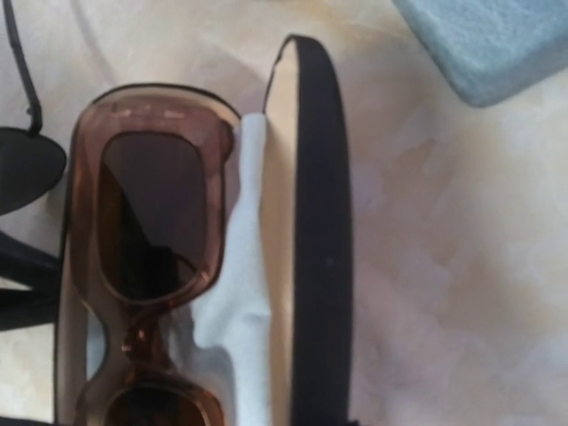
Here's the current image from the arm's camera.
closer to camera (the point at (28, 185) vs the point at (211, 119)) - The point at (211, 119)
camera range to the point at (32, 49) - 9.0 inches
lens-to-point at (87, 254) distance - 4.8 inches
